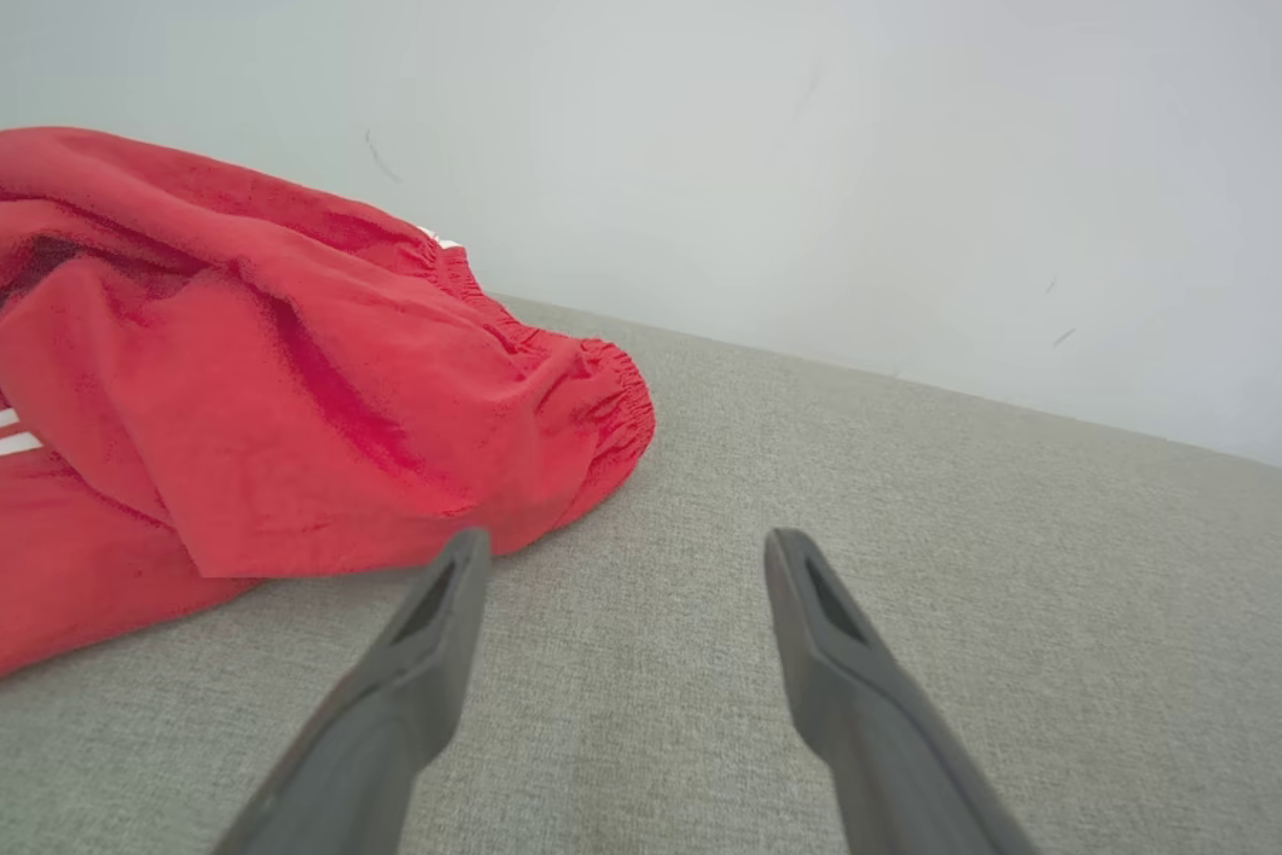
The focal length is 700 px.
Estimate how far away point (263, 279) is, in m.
0.176
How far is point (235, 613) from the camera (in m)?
0.205
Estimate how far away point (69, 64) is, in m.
0.500
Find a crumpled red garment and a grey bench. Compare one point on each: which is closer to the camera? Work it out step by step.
Crumpled red garment: pixel (251, 400), depth: about 17.4 cm
Grey bench: pixel (1133, 669), depth: about 24.2 cm
Compare the depths: 17.4 < 24.2
Closer to the camera: crumpled red garment
